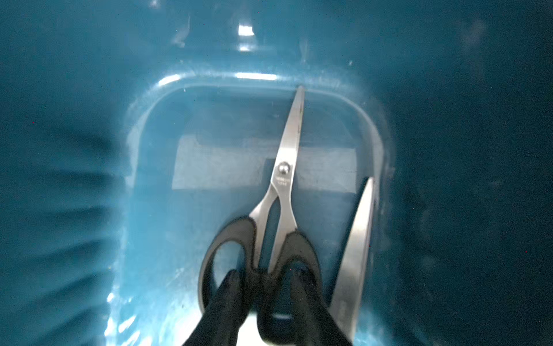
### How far apart are the jaw tips and the scissors (cm)? Return JSON.
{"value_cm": 2.5}

